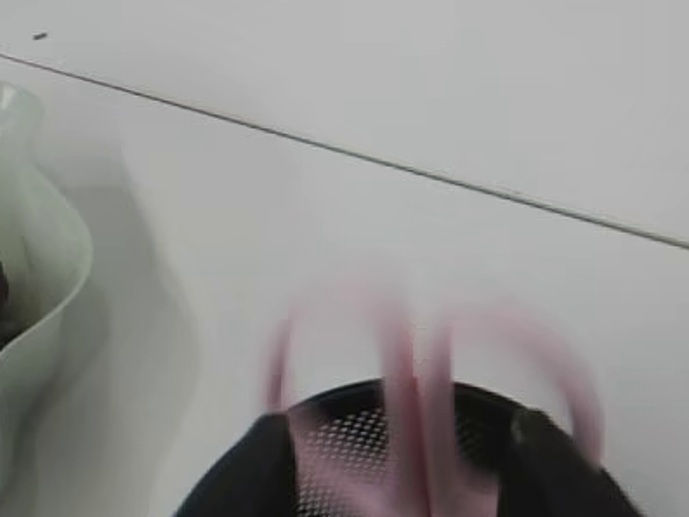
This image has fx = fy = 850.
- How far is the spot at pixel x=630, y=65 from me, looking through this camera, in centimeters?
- About 28.6 cm.
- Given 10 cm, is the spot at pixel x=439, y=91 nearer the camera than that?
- No.
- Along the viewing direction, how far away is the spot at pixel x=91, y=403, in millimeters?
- About 287 mm.
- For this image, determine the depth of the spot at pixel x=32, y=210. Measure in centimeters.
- About 28.5 cm.
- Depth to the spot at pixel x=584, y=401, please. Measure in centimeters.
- About 23.3 cm.
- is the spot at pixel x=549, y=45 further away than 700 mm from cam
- No.
